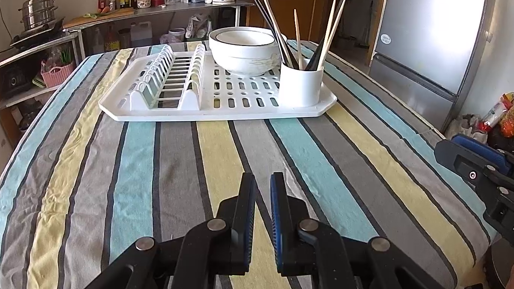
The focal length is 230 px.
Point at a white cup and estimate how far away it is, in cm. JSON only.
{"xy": [300, 87], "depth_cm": 34.5}
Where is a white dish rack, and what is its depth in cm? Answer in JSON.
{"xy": [167, 85], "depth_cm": 39.5}
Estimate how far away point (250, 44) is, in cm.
48.2
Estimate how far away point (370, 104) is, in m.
0.422
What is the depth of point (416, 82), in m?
0.898
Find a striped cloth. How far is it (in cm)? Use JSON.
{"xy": [88, 182], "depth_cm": 20.2}
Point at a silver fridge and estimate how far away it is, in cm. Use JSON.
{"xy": [435, 24], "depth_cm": 74.1}
